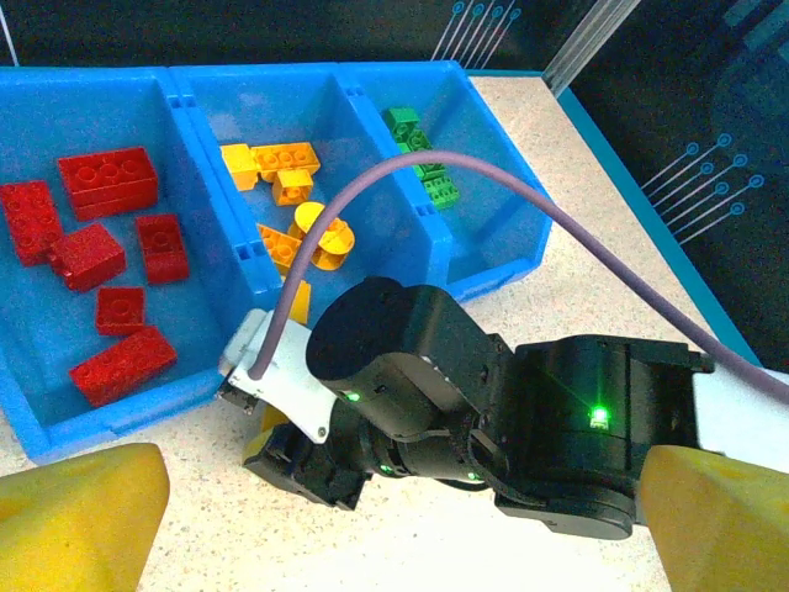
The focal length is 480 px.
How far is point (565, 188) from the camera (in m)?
0.693
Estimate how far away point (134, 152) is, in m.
0.394
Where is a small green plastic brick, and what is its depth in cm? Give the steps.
Position in the image: (401, 120)
Endpoints: (395, 107), (409, 134)
Apparent size = √((409 - 395)² + (134 - 107)²) = 30 px
True size ≈ 3.1 cm
Distance from the camera = focal length · true size / apparent size = 480 · 3.1 / 30 = 49.6 cm
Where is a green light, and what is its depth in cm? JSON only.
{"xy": [598, 422], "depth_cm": 19.6}
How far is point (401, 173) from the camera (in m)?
0.412
